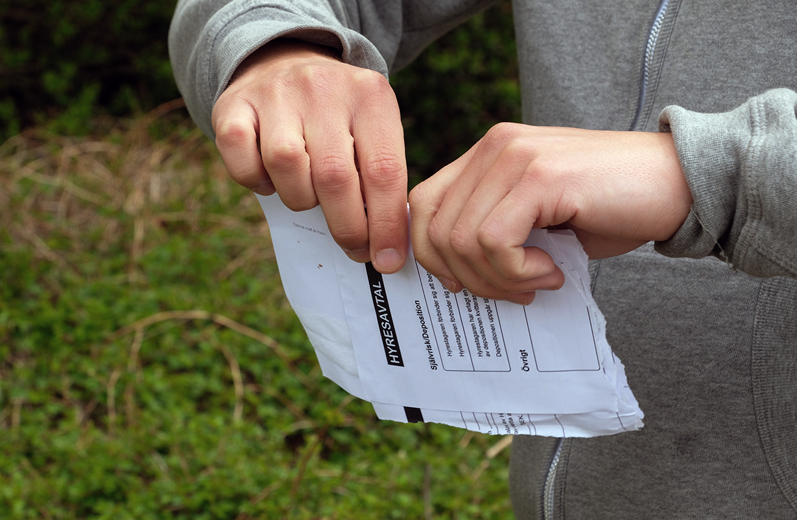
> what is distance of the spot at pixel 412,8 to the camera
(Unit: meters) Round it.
0.62m, roughly.
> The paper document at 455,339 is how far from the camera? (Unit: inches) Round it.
About 19in from the camera.
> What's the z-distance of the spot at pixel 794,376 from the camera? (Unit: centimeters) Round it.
Approximately 48cm.
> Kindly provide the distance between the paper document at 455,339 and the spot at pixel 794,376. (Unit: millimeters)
It comes to 181mm.
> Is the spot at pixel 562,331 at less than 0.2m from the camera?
No
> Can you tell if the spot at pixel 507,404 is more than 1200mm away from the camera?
No
